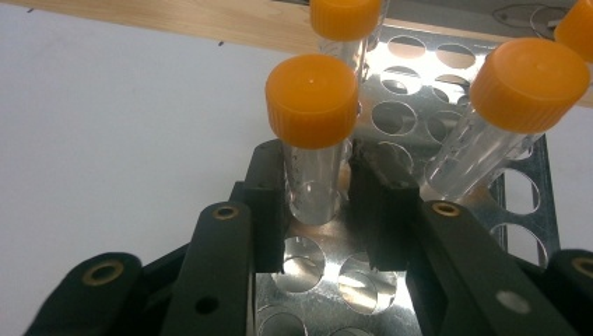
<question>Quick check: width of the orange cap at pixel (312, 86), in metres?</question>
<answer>Roughly 0.017 metres.</answer>
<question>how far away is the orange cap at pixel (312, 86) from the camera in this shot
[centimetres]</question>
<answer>Roughly 5.8 centimetres.</answer>
